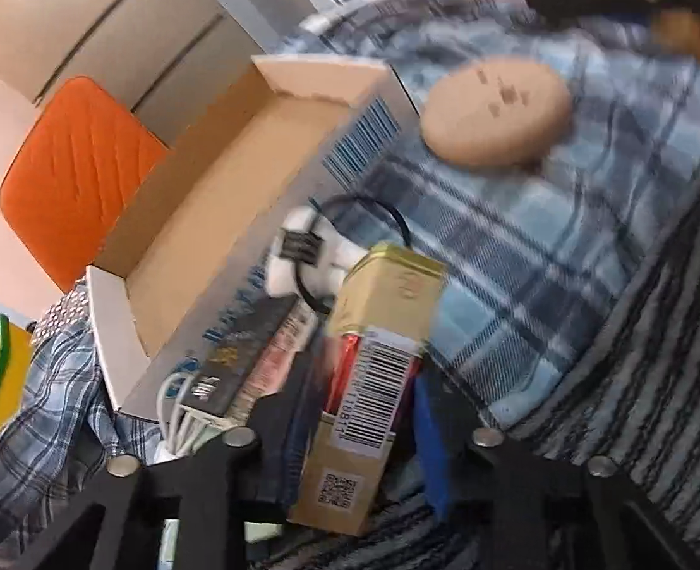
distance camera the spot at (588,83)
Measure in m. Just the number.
0.148
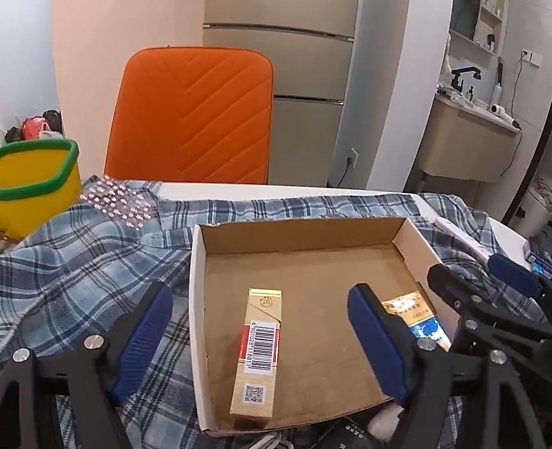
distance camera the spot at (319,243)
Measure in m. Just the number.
0.295
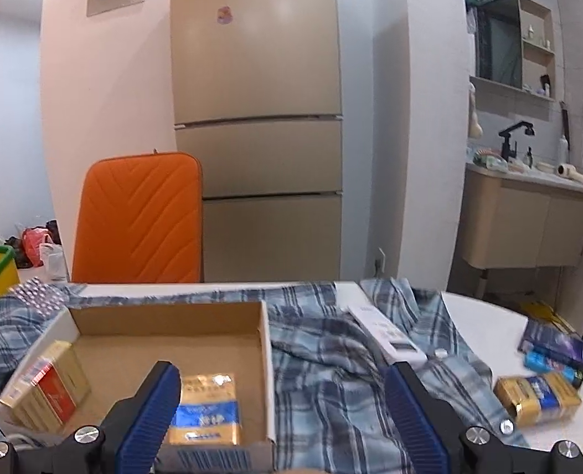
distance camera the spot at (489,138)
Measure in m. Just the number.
1.477
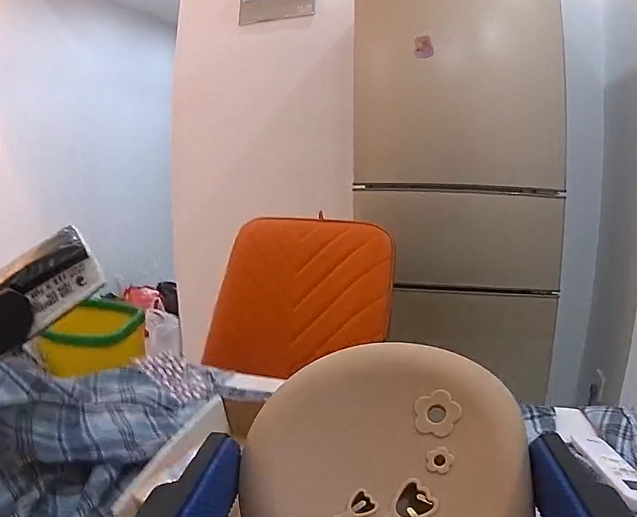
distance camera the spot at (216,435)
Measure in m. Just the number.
0.107
